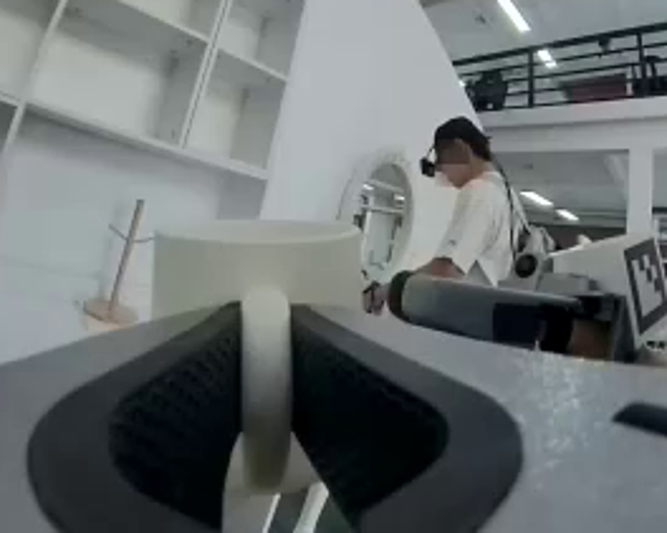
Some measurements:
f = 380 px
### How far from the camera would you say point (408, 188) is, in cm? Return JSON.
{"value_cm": 194.2}

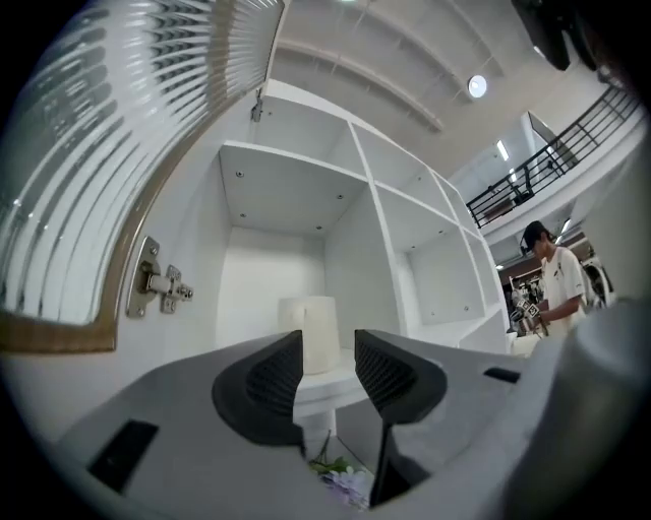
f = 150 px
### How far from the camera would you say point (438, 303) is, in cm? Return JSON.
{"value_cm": 47.0}

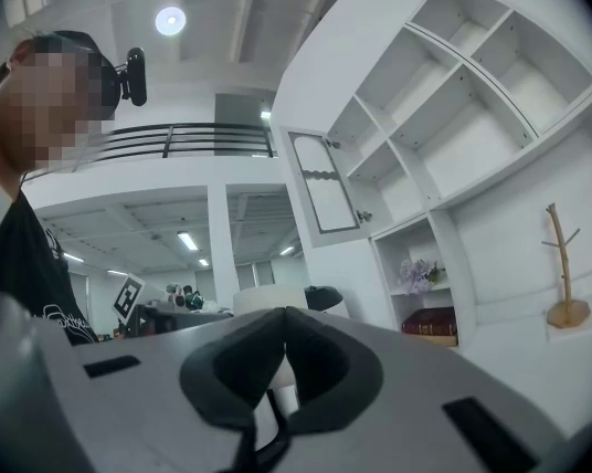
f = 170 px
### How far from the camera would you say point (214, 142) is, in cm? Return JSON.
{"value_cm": 217.2}

